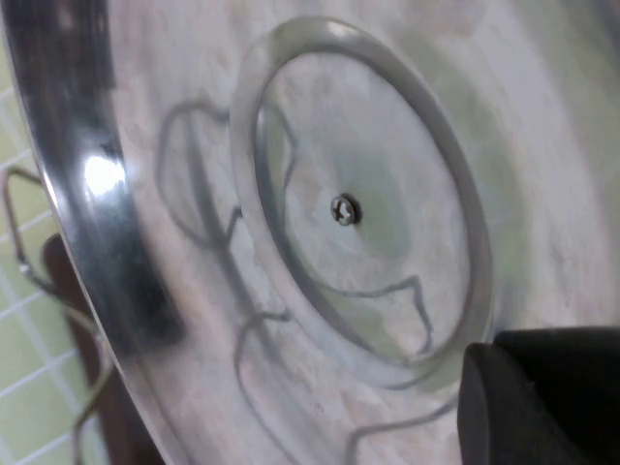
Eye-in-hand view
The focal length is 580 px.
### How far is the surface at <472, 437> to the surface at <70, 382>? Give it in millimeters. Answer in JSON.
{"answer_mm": 330}

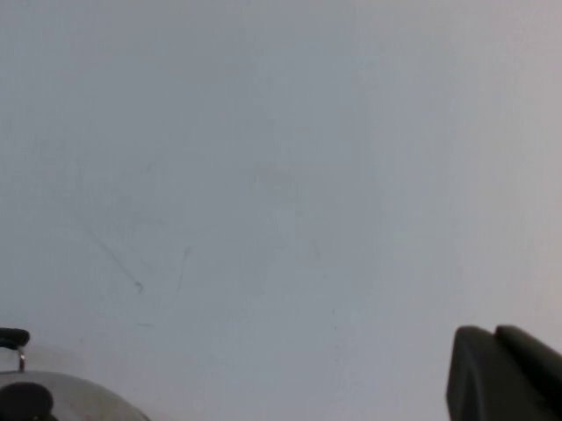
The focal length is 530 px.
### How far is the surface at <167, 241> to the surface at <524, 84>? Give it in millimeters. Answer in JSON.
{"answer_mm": 361}

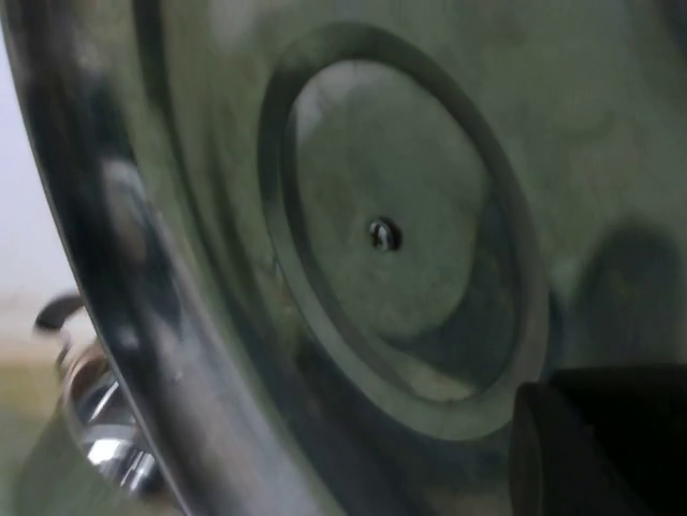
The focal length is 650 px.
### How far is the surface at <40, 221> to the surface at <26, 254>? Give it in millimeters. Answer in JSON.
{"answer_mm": 34}

